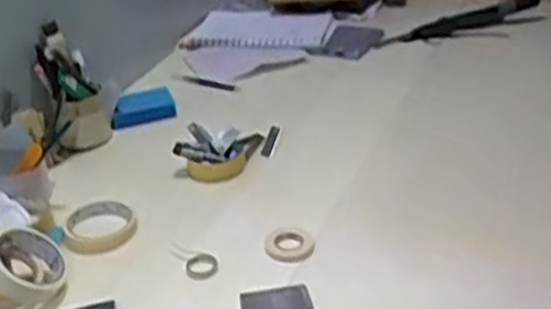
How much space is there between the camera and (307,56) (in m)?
1.264

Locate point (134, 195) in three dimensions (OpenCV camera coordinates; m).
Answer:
(-0.177, 0.052, 0.979)

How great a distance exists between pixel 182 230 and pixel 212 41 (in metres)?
0.529

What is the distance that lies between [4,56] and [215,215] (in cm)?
40.2

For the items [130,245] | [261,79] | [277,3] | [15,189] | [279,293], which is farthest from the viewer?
[277,3]

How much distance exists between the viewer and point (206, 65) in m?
1.362

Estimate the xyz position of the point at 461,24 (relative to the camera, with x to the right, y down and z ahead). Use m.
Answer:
(0.263, -0.184, 1.124)

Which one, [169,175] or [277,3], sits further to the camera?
[277,3]

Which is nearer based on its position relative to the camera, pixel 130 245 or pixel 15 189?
pixel 130 245

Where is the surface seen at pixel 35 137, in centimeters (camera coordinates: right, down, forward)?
(-32.2, -2.3, 104.1)

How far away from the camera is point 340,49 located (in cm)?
126.7

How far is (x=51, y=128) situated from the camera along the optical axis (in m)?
1.066

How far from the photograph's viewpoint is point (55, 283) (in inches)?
33.54

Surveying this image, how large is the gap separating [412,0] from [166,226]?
55.0 centimetres

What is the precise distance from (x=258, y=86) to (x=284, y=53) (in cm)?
10.9

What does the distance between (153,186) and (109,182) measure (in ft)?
0.195

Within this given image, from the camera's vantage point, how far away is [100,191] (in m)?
0.996

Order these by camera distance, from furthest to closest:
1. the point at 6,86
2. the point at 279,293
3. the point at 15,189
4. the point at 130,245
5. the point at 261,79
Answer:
the point at 261,79 → the point at 6,86 → the point at 15,189 → the point at 130,245 → the point at 279,293

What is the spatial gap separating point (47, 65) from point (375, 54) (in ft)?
1.606

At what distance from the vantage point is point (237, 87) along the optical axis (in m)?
1.224

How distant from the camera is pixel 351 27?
1.281 metres

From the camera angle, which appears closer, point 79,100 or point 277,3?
point 79,100

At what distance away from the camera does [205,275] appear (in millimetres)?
865
